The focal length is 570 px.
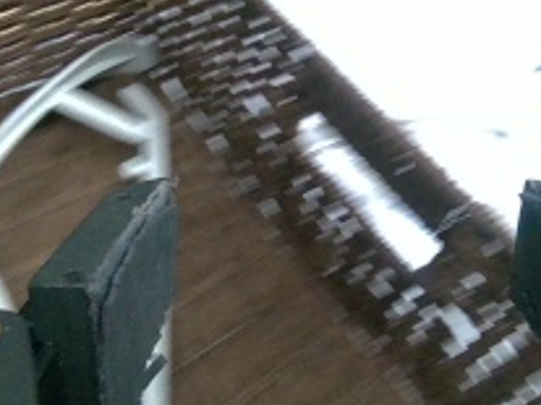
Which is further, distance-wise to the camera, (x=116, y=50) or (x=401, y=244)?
(x=116, y=50)

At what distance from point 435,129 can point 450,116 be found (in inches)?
0.81

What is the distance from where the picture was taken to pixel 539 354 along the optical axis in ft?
0.621

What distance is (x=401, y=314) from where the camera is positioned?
0.243 meters

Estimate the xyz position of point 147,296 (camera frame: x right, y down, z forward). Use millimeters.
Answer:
(-18, 14, 87)

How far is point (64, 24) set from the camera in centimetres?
31.2

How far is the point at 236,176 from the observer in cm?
31.3

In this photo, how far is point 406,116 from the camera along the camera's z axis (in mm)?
392

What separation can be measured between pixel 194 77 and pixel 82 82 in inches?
2.44

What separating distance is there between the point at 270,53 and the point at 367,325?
0.133 meters

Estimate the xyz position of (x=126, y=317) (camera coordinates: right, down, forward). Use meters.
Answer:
(-0.019, 0.015, 0.078)

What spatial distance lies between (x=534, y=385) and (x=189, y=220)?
0.175 meters

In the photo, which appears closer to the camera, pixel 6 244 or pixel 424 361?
pixel 424 361

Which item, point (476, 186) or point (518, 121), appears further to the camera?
point (518, 121)

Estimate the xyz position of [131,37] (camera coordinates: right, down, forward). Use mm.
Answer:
(-82, -98, 338)

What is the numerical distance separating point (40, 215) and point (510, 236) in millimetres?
215

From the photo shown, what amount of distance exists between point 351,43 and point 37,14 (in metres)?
0.230

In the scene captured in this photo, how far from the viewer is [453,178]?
19.3 cm

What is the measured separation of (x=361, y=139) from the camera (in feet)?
0.715

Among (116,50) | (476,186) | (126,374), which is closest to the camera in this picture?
(126,374)

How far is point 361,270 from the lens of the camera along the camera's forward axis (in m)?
0.254

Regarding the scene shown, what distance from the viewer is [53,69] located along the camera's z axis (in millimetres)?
328

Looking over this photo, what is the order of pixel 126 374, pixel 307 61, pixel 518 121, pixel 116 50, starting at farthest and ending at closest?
pixel 518 121 → pixel 116 50 → pixel 307 61 → pixel 126 374
